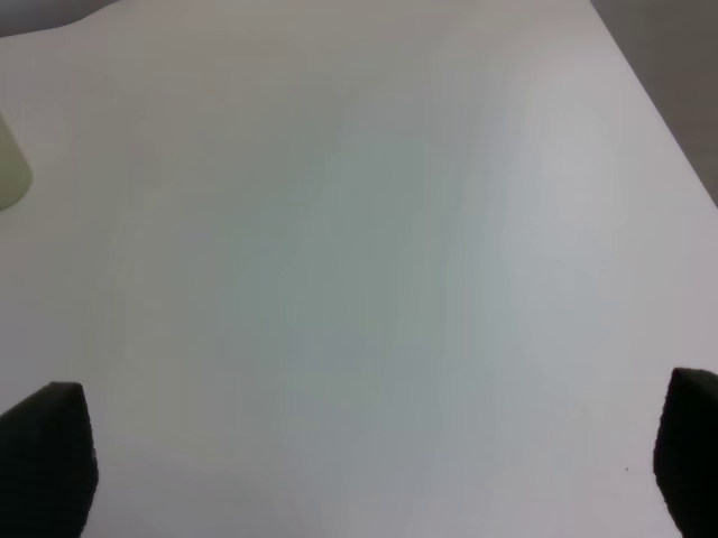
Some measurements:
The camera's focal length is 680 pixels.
**Quick one: fingertip distance to the pale green tumbler at pixel (9, 168)? A rough figure will do. Reply in plain English.**
Around 44 cm, I'd say.

